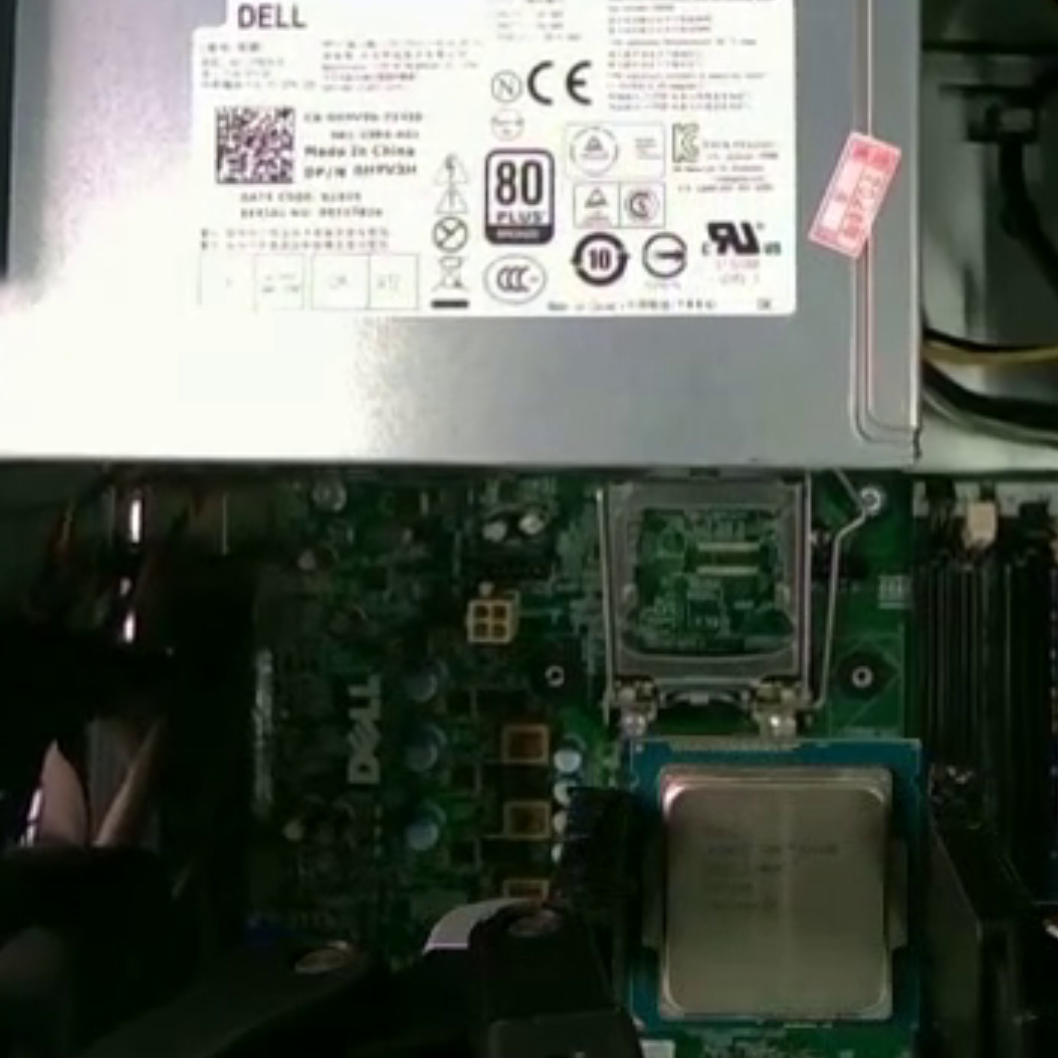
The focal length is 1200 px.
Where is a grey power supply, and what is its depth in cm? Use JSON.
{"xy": [107, 233], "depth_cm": 15.2}
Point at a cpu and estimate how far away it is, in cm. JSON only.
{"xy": [776, 893], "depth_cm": 15.2}
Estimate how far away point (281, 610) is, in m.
0.291
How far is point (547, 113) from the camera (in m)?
0.153
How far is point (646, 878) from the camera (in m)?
0.152
